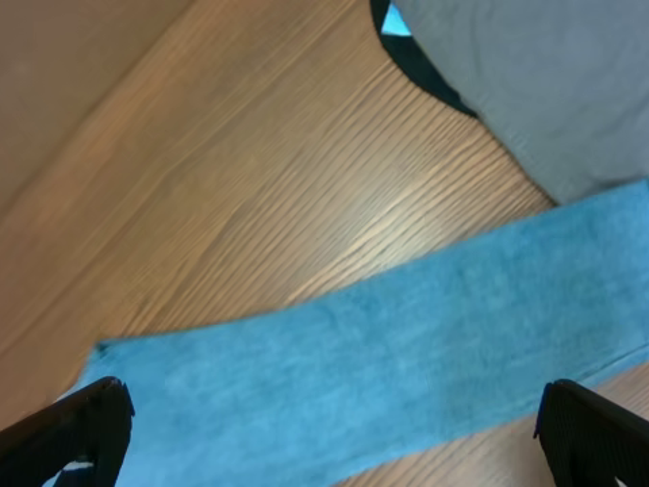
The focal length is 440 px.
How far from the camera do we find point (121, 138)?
0.578 meters

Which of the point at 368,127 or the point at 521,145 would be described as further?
the point at 368,127

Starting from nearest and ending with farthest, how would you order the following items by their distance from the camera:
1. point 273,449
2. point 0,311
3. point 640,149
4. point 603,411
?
point 603,411
point 640,149
point 273,449
point 0,311

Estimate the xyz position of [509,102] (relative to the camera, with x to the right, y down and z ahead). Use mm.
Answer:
(177, -135, 414)

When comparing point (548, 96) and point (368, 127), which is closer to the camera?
point (548, 96)

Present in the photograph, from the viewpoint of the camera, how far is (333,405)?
46.7cm

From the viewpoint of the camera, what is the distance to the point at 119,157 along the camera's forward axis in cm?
57.6

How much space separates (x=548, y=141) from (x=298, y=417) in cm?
37.8

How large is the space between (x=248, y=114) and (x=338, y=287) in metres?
0.235

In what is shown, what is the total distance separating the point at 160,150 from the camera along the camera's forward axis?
55.9 centimetres

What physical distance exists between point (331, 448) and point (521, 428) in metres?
0.191

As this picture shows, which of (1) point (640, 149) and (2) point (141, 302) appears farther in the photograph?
(2) point (141, 302)

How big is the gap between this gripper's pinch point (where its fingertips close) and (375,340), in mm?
373

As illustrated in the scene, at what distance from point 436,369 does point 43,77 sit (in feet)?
1.794

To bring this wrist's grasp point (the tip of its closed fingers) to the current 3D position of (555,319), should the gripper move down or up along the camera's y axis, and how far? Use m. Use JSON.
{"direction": "down", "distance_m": 0.038}

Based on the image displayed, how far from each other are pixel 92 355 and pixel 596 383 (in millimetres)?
564

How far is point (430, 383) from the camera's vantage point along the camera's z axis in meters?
0.440

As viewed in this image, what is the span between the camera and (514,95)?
412mm

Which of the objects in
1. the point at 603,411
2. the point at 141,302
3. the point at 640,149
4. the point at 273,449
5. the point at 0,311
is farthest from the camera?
the point at 0,311

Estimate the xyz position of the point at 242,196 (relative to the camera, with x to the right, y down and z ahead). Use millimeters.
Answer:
(-96, -55, 520)

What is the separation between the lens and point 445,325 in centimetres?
44.0

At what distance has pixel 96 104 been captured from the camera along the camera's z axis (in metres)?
0.585

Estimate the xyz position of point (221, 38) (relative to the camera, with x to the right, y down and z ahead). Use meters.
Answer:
(-0.129, -0.257, 0.548)

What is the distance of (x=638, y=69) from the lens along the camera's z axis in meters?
0.380

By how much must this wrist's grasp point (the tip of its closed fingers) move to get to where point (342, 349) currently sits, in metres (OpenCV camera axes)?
(0.018, 0.079, 0.373)

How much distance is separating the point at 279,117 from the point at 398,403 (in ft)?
1.131

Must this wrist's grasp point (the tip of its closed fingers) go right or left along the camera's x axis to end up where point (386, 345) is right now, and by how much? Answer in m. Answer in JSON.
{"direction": "right", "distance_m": 0.062}
